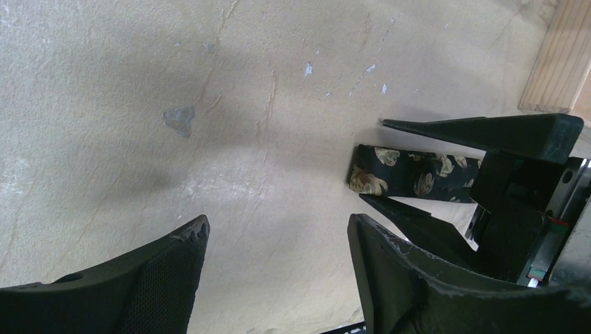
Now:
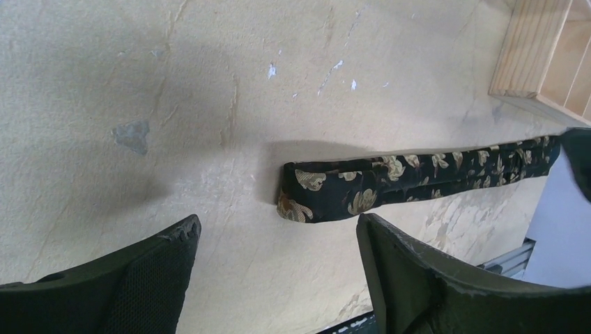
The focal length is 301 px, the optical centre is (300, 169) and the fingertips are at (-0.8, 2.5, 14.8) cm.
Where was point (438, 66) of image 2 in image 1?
[468, 76]
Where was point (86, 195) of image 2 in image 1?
[135, 171]
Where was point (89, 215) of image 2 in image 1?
[135, 189]
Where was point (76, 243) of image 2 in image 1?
[122, 214]
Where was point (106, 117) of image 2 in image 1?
[159, 101]
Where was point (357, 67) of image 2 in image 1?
[388, 72]
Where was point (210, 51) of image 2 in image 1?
[255, 47]
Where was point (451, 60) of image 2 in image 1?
[482, 71]
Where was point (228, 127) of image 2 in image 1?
[265, 119]
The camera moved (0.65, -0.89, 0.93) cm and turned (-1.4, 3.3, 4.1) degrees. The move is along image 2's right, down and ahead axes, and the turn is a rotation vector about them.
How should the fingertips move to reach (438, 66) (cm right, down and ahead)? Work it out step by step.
Match in image 1: (468, 76)
Lens distortion: small
Without the rotation = (468, 76) rotated by (1.4, -3.3, -4.1) degrees = (440, 60)
Shift in y = 60 − 66 = -6 px, too small to triangulate
Depth by eye ≈ 27.9 cm
Right of the camera ≈ 12.9 cm
Down from the camera ≈ -9.7 cm
Offset = (right, down, depth) − fingertips = (12.9, -9.7, 27.9) − (-0.8, 2.5, 14.8) = (13.7, -12.2, 13.1) cm
If I closed now, would that point be between the fingertips? no
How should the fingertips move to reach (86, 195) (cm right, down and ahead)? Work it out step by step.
Match in image 1: (135, 171)
Lens distortion: small
Without the rotation = (135, 171) rotated by (1.4, -3.3, -4.1) degrees = (112, 176)
Shift in x = 112 − 86 = 26 px
Pixels from centre = 112 − 300 = -188 px
Depth = (focal length × move right − pixels from centre × move ahead) ÷ shift = (301 × 0.65 − (-188) × 0.93) ÷ 26 = (195.65 − (-174.84)) ÷ 26 = 370.49 ÷ 26 = 14.2 cm
Right of the camera = (x − centre x) × depth ÷ focal length = (86 − 300) × 14.2 ÷ 301 = -10.1 cm
Down from the camera = (y − centre y) × depth ÷ focal length = (195 − 169) × 14.2 ÷ 301 = 1.2 cm
Offset = (right, down, depth) − fingertips = (-10.1, 1.2, 14.2) − (-0.8, 2.5, 14.8) = (-9.3, -1.3, -0.6) cm
If I closed now, would that point be between the fingertips? no
